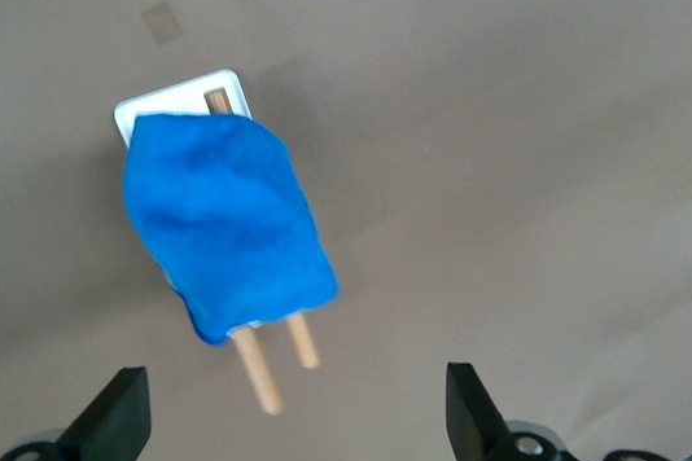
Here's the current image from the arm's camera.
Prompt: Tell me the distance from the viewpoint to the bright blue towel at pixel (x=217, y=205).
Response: Maybe 12.2 inches.

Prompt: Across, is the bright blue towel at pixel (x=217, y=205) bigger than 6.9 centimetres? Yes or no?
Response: Yes.

